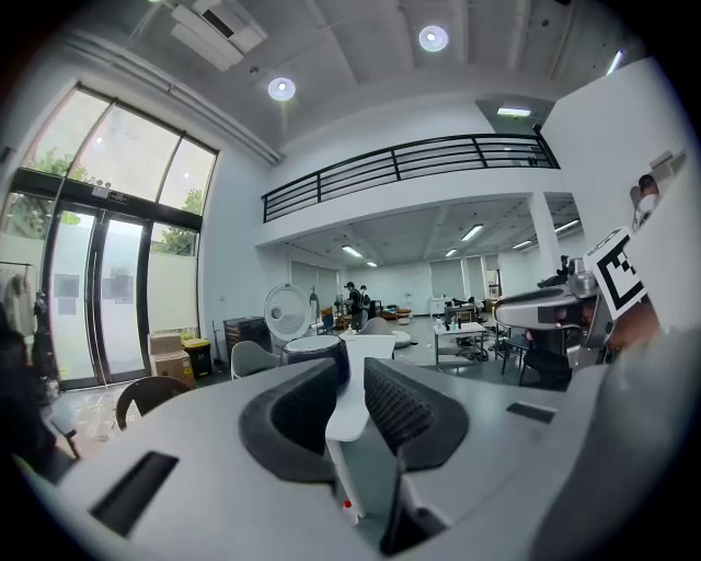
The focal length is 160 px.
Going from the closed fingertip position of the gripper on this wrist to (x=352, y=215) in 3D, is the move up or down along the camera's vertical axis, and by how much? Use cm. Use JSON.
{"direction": "up", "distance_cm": 120.3}

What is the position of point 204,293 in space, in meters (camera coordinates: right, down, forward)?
(-2.792, 0.280, 2.596)

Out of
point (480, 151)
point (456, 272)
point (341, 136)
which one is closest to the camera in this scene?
point (480, 151)

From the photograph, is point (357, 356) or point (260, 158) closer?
point (357, 356)

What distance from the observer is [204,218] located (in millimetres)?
2713

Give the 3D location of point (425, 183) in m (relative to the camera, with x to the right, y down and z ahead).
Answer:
(1.272, -1.604, 2.447)

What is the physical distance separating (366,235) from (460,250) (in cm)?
432.3

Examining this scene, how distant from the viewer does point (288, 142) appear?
12.094 feet

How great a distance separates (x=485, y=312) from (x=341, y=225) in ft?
23.720

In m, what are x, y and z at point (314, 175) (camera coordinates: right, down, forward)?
(-0.809, -2.378, 3.458)

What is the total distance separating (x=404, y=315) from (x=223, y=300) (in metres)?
6.418

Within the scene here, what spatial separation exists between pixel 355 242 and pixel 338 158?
241.4cm

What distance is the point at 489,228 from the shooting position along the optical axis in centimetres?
409.2

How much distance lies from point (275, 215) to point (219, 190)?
4.811 feet

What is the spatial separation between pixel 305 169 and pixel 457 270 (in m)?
6.657

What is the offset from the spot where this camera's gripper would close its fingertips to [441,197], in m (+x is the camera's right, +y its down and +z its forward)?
(1.492, -1.374, 2.256)

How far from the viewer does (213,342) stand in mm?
2566

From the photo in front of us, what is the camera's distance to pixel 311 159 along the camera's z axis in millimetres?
3587

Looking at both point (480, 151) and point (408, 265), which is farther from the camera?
point (408, 265)

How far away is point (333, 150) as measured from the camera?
3357 mm

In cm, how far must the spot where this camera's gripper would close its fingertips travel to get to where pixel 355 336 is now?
163.7

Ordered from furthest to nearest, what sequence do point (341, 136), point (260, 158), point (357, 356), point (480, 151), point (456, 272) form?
point (456, 272) > point (260, 158) > point (341, 136) > point (480, 151) > point (357, 356)

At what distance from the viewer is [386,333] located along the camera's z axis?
7.103 ft

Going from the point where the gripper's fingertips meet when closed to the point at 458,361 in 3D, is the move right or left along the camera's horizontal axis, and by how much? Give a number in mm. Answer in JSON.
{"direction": "right", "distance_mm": 2062}

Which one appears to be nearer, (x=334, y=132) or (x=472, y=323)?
(x=472, y=323)

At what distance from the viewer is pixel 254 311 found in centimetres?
363.4

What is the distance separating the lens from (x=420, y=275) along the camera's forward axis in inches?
268.25
